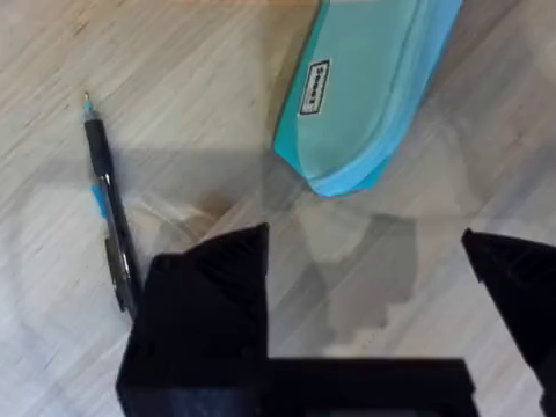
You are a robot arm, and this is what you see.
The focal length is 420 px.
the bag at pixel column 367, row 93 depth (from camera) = 0.225m.
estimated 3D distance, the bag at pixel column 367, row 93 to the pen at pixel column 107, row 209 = 0.169m.
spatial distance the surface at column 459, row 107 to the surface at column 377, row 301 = 0.160m.
